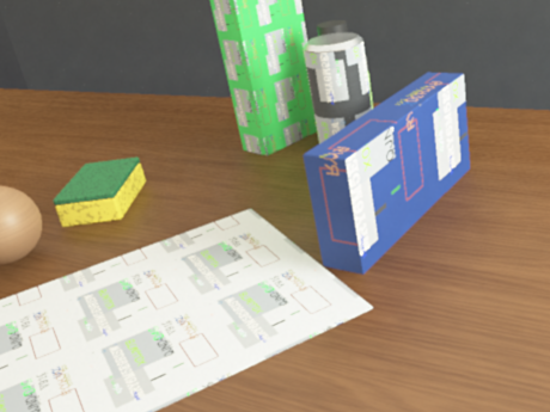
**From the sponge seen at x=99, y=192, how far is the point at x=356, y=129?
A: 0.27 meters
B: 1.00 meters
C: 0.65 meters
D: 0.42 meters**
A

**Report the point-to-point distance between the point at x=239, y=100 and the box seen at x=264, y=59.
A: 0.01 meters
B: 0.03 meters
C: 0.05 meters**
C

**Please tell me the depth of the sponge seen at x=99, y=192 as seen from the camera.
A: 0.66 meters
B: 0.36 meters**
A

**Who is nearer to the camera, the box seen at x=264, y=59 or the point at x=408, y=154?
A: the point at x=408, y=154
B: the box seen at x=264, y=59**
A

**camera to the point at x=75, y=203 longer than camera to the point at x=49, y=289?
A: No
B: Yes**
B

**What is the depth value of the point at x=239, y=100?
A: 0.16 meters
B: 0.35 meters
C: 0.75 meters
D: 0.07 meters**
C

